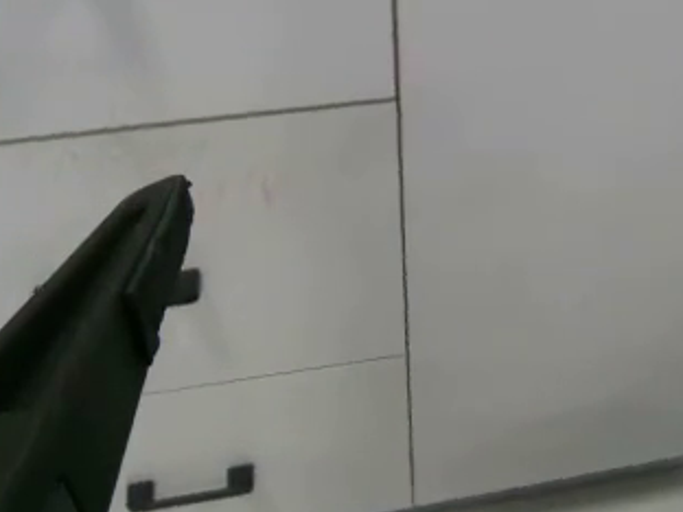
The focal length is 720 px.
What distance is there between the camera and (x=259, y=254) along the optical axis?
0.473 metres

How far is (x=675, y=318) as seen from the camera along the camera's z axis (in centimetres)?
55.6

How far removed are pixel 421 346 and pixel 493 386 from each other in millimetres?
83

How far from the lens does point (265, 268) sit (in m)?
0.480

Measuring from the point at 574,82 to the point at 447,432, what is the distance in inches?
12.70

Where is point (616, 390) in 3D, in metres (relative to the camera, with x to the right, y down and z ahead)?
(0.239, 0.117, 0.602)

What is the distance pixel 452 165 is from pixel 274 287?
0.146m

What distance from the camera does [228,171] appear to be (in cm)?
43.3

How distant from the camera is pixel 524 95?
1.372 ft

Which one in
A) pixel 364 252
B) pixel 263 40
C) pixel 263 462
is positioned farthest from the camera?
pixel 263 462

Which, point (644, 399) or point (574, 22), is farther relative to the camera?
point (644, 399)

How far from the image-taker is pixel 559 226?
0.482 m

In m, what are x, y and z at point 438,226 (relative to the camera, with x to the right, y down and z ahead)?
(0.065, -0.019, 0.471)

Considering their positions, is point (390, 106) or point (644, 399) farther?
point (644, 399)

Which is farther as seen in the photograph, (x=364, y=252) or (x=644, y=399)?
(x=644, y=399)

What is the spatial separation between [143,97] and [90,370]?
1.095 ft

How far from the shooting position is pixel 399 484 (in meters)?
0.649

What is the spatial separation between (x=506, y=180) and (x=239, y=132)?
169 mm

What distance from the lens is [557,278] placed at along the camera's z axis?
513 millimetres

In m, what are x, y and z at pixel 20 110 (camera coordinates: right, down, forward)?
(-0.171, -0.078, 0.404)

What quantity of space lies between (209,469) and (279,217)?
0.257 metres

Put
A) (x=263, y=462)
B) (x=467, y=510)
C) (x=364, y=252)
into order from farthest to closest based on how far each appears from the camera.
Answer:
(x=467, y=510), (x=263, y=462), (x=364, y=252)

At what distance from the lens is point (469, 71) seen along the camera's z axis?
0.405 m
